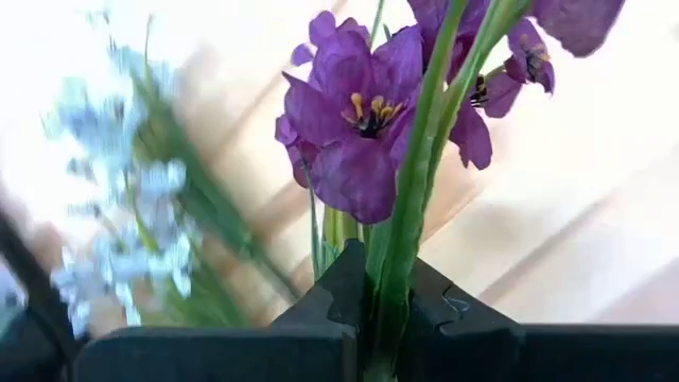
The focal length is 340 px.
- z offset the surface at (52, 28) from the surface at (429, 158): 7.8 inches
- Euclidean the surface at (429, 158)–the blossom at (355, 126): 0.9 inches
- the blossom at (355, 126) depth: 3.4 inches
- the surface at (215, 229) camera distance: 9.3 inches
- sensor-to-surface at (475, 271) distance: 8.1 inches
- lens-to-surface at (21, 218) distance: 11.4 inches
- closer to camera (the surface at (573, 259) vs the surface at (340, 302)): The surface at (340, 302)
